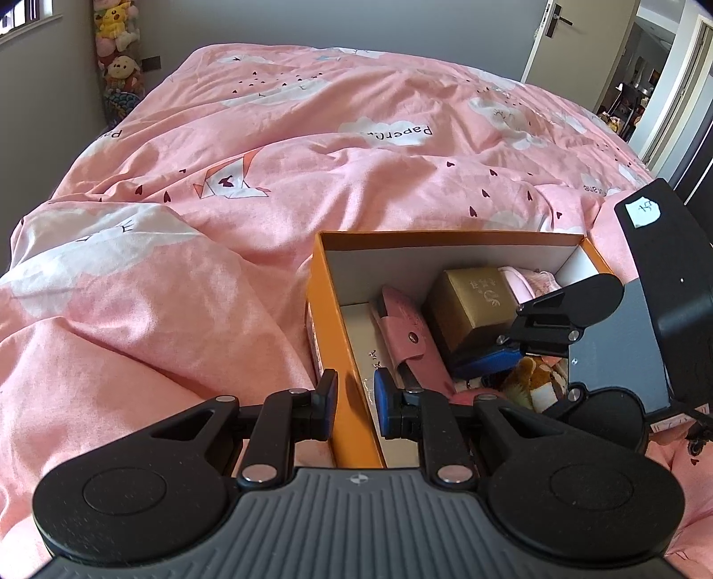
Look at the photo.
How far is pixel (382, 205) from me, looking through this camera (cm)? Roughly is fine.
35
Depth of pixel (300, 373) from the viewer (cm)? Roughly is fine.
24
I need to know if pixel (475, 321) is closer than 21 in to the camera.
yes
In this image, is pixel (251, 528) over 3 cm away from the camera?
yes
